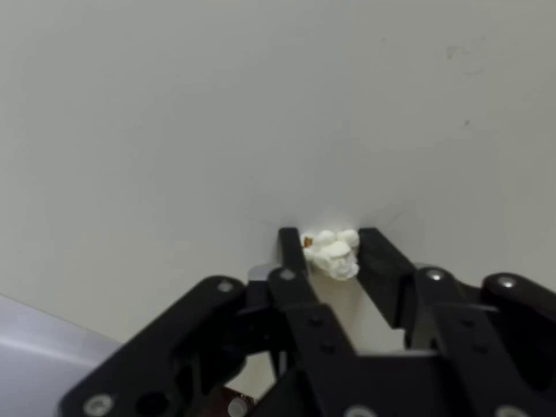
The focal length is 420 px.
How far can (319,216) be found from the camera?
0.544 ft

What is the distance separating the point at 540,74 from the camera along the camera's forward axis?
5.70 inches

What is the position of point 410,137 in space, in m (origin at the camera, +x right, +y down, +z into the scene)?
(0.046, -0.025, 0.153)

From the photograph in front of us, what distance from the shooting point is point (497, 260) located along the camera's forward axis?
17.6 cm

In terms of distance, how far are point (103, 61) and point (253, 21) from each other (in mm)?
52

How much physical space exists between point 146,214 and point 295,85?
75 mm

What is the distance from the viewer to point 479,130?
0.153 meters

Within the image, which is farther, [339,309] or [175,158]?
[339,309]

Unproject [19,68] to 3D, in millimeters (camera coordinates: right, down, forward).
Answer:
(-87, -48, 139)

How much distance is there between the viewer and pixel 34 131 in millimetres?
149

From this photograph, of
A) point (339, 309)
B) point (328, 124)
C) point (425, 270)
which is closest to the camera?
point (425, 270)

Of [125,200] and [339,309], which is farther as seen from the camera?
[339,309]

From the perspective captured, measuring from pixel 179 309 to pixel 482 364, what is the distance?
6.9 centimetres

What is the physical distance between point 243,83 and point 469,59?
0.074 m

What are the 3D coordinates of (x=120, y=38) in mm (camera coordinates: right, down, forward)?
(-52, -56, 136)

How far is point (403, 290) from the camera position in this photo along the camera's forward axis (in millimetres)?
132

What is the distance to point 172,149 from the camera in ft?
0.501

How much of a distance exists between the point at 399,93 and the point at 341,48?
0.025 m

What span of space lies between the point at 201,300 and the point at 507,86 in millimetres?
121

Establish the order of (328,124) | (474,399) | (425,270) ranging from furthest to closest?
(328,124)
(425,270)
(474,399)

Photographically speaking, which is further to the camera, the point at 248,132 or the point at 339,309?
the point at 339,309

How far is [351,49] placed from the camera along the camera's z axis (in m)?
0.140

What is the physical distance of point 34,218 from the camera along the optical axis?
163 mm
